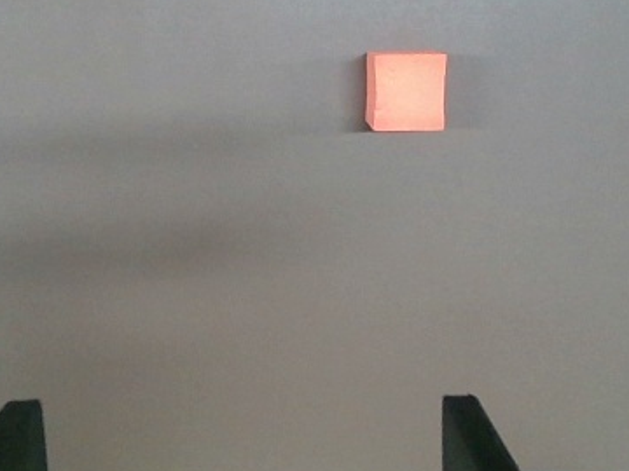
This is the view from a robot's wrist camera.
Input: In the approach direction, what's the distance between the fingertips and the orange block?
Output: around 16.7 in
Input: On which side, left or right, of the fingers is the orange block?
Output: right
